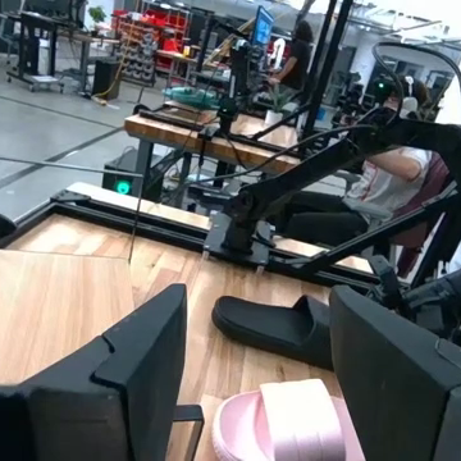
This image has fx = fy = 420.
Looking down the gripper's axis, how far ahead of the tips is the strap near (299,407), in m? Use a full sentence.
The remaining forward travel before the fingers are even with the strap near (299,407) is 0.25 m.

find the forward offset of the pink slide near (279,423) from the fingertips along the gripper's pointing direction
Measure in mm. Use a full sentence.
For the fingertips to be even with the pink slide near (279,423), the arm must advance 230 mm.

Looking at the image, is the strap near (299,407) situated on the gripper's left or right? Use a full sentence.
To bring the tool in line with the strap near (299,407), nudge it right.

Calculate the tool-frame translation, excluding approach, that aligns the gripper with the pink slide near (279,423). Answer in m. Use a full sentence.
In the tool frame, pointing the fingers straight at the pink slide near (279,423) calls for a shift of 0.04 m to the right and 0.27 m down.

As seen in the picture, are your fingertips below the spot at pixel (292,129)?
Yes.

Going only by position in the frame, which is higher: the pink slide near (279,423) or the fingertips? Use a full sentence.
The fingertips are higher in the frame.

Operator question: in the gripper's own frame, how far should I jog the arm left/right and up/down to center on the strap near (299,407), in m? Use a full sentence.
The alignment correction needed for the strap near (299,407) in gripper coordinates is 0.06 m to the right and 0.26 m down.

